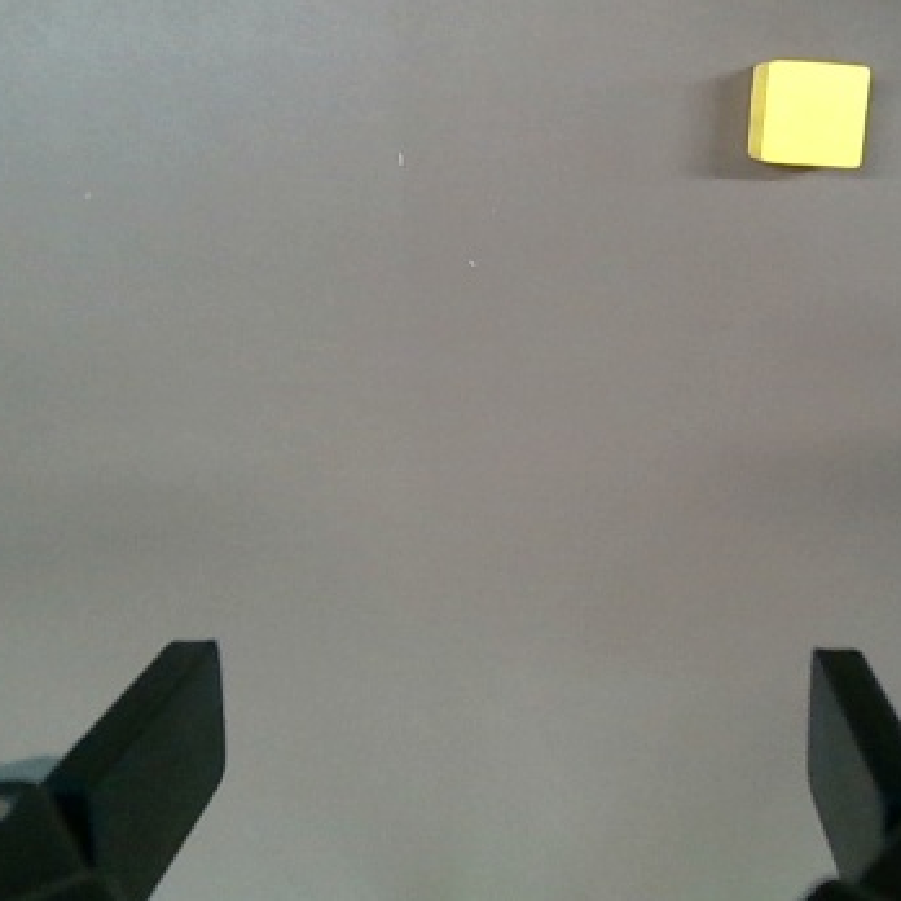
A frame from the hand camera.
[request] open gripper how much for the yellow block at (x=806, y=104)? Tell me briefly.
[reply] To grasp the yellow block at (x=806, y=104), the gripper must open about 5.5 cm.
